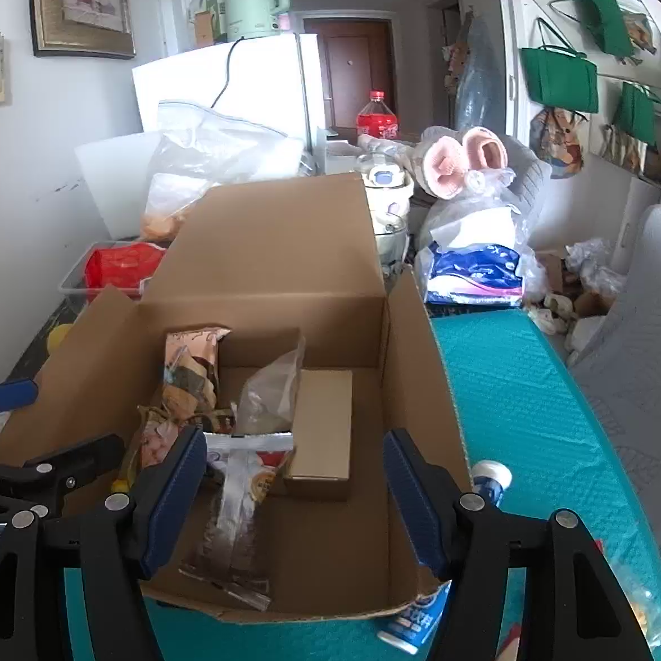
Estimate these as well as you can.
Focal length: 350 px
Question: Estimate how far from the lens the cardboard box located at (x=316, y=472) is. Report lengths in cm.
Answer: 21.4 cm, roughly.

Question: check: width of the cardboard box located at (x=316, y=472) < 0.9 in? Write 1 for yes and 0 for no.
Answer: 0

